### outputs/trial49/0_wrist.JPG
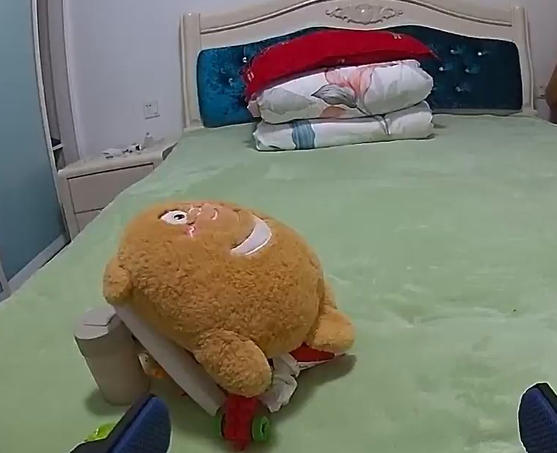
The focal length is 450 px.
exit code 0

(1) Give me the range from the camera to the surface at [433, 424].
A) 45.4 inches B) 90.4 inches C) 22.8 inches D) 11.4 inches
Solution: D) 11.4 inches
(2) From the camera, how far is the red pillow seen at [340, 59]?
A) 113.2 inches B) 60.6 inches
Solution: B) 60.6 inches
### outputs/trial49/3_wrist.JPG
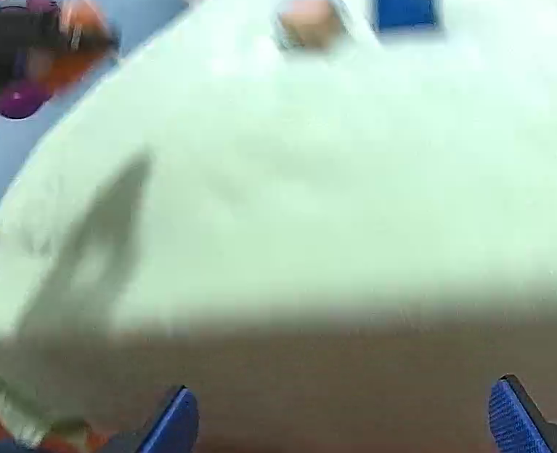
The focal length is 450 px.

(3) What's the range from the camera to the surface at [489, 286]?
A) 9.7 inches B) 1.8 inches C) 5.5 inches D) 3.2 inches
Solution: C) 5.5 inches
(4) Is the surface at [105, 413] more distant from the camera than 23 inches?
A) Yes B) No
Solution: B) No
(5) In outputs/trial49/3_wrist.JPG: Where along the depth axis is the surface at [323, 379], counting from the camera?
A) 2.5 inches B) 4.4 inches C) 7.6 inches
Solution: C) 7.6 inches
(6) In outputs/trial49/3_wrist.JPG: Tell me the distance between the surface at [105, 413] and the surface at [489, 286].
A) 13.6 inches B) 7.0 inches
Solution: A) 13.6 inches
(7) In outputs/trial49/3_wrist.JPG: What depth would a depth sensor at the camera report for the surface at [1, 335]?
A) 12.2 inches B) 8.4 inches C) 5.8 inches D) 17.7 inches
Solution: A) 12.2 inches
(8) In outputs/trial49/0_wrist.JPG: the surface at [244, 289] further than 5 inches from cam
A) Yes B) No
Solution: A) Yes
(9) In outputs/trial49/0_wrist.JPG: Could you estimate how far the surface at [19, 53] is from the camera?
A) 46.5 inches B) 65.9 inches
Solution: B) 65.9 inches
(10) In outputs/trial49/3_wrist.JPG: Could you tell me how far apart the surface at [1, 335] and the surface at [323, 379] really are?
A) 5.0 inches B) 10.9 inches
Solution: B) 10.9 inches
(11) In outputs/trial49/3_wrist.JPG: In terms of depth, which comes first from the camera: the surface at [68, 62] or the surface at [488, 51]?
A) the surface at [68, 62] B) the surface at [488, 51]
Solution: A) the surface at [68, 62]
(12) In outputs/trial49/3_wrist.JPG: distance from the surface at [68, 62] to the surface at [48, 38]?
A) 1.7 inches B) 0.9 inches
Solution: A) 1.7 inches
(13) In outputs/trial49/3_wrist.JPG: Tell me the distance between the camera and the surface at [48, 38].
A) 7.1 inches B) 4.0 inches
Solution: A) 7.1 inches
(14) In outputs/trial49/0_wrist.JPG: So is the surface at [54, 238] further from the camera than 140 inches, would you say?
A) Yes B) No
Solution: B) No
